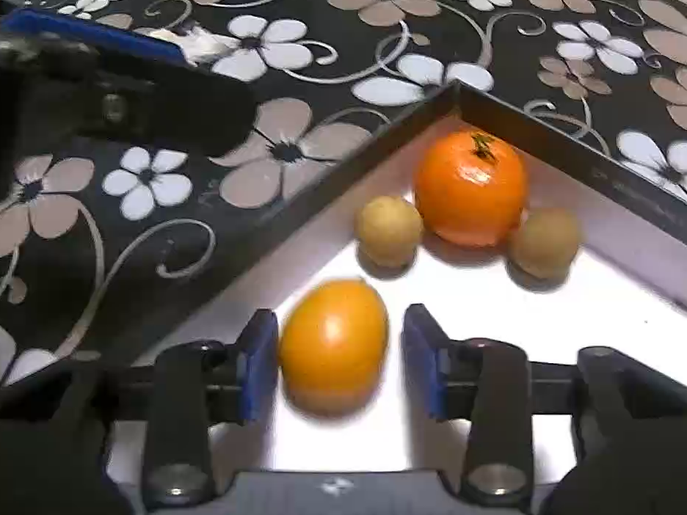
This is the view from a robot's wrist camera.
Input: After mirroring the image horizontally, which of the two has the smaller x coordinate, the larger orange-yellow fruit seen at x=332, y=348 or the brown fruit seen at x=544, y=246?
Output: the brown fruit
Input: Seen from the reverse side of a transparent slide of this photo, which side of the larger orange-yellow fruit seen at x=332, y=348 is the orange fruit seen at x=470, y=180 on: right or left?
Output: left
